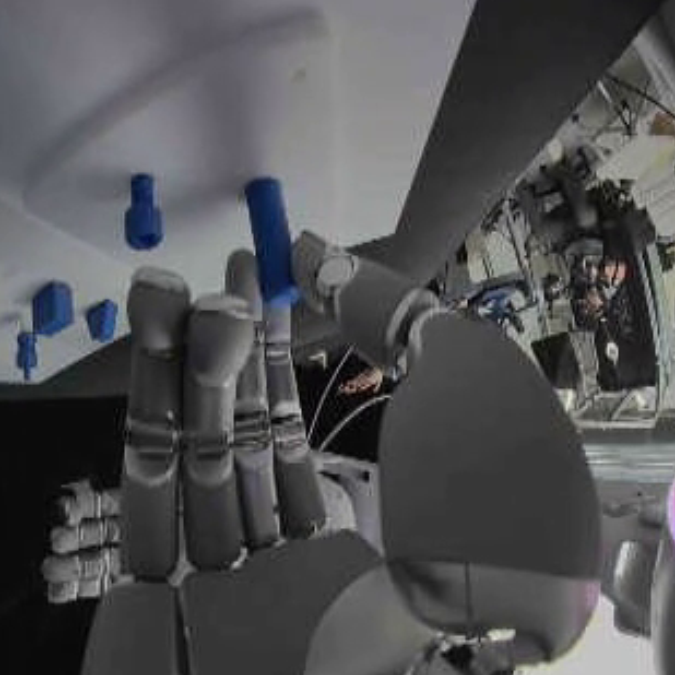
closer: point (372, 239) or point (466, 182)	Point (466, 182).
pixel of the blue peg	(269, 241)
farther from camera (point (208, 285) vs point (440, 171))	Point (208, 285).
